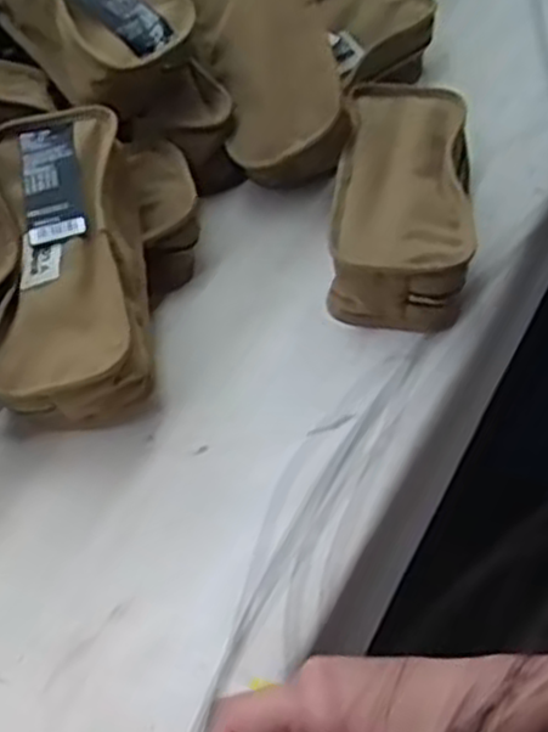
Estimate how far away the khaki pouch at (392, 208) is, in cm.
61.8
